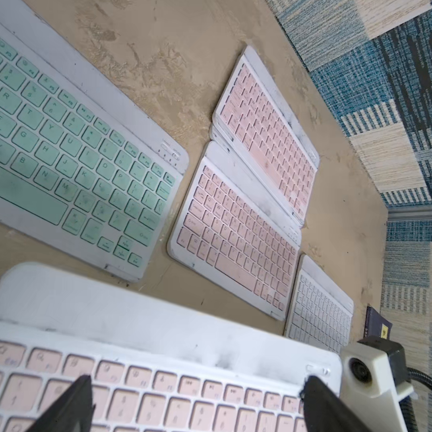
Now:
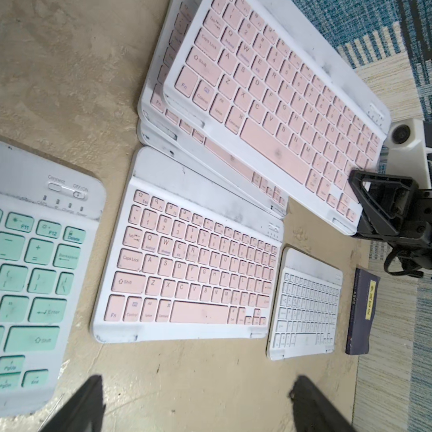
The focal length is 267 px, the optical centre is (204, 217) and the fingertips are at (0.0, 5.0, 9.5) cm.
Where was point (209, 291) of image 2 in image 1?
[243, 258]
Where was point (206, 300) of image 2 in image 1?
[240, 264]
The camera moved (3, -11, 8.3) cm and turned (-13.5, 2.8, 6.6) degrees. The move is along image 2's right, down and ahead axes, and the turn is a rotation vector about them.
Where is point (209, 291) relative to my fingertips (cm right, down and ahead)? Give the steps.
In image 1: (243, 258)
Lens distortion: small
With the camera's turn undone = (243, 258) rotated by (13.5, -2.8, -6.6) degrees = (230, 191)
Disparity in y = 191 - 291 = -100 px
Pixels from centre = 191 - 217 = -26 px
Depth = (focal length * move down - pixels from centre * move ahead) / disparity = (267 * (-11) - (-26) * 8.3) / (-100) = (-2937 - (-215.8)) / (-100) = -2721.2 / (-100) = 27.2 cm
Right of the camera: about 0.5 cm
Down from the camera: about 7.1 cm
Offset = (right, down, depth) - fingertips = (0.5, 7.1, 27.2) - (0.0, 5.0, 9.5) = (0.5, 2.1, 17.7) cm
Would closing now pinch that exact spot? no
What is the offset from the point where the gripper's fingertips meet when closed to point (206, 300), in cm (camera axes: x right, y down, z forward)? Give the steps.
In image 1: (240, 264)
Lens distortion: small
With the camera's turn undone = (240, 264) rotated by (13.5, -2.8, -6.6) degrees = (228, 197)
Disparity in y = 197 - 300 = -103 px
Pixels from centre = 197 - 217 = -20 px
Depth = (focal length * move down - pixels from centre * move ahead) / disparity = (267 * (-11) - (-20) * 8.3) / (-103) = (-2937 - (-166)) / (-103) = -2771 / (-103) = 26.9 cm
Right of the camera: about 0.2 cm
Down from the camera: about 7.8 cm
Offset = (right, down, depth) - fingertips = (0.2, 7.8, 26.9) - (0.0, 5.0, 9.5) = (0.2, 2.8, 17.4) cm
Would closing now pinch that exact spot? no
